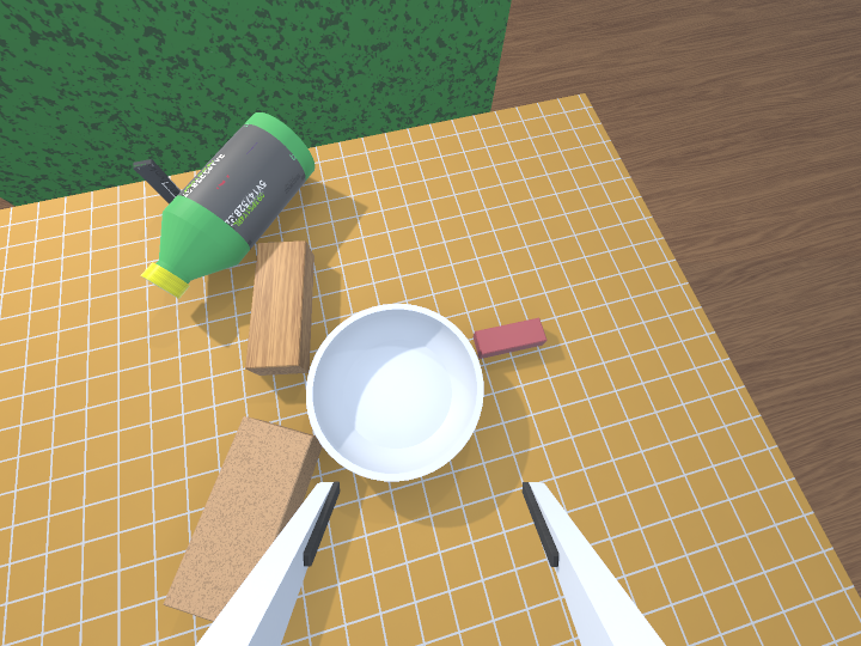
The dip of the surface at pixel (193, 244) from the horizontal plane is 46°.
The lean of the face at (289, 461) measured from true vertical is 90°.
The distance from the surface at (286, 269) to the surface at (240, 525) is 18.6 cm.
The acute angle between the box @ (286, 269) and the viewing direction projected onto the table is 5°.
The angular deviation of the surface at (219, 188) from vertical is 74°.
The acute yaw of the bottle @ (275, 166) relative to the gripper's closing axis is 61°.
